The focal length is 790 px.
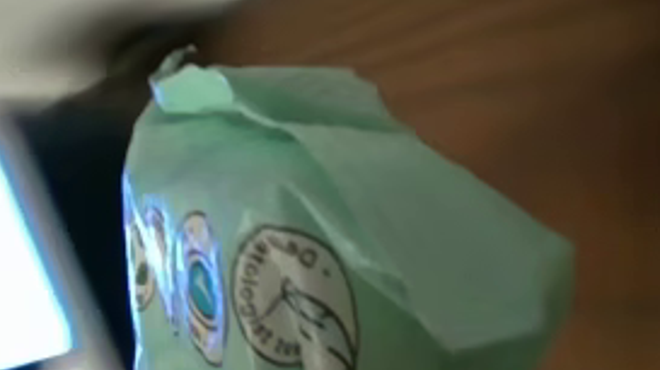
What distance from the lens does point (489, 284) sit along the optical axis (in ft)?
0.244

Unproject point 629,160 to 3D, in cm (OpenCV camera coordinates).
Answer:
(7.0, -0.5, 18.8)

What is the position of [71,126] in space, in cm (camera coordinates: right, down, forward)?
(-8.3, -1.8, 24.9)

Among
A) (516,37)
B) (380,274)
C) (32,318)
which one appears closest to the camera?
(380,274)

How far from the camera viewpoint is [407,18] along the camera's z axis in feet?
0.776

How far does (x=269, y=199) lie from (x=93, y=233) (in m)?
0.173

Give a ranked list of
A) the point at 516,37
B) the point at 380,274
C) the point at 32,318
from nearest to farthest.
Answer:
the point at 380,274, the point at 516,37, the point at 32,318

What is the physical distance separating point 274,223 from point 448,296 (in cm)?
1.8

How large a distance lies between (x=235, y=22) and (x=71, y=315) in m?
0.123

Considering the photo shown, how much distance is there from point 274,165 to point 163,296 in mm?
30

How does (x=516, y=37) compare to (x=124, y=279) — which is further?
(x=124, y=279)

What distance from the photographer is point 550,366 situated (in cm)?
19.7

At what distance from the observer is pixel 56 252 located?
23.2 centimetres

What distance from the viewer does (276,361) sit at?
0.238 ft

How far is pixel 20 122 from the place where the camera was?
0.234 metres

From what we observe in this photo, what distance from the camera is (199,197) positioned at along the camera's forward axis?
9.1 centimetres

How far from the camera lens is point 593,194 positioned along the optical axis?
19.3 centimetres

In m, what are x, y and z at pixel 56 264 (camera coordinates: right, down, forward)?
(-0.082, 0.024, 0.232)

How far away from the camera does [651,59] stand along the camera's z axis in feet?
0.612

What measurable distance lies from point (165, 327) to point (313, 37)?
17.6 centimetres
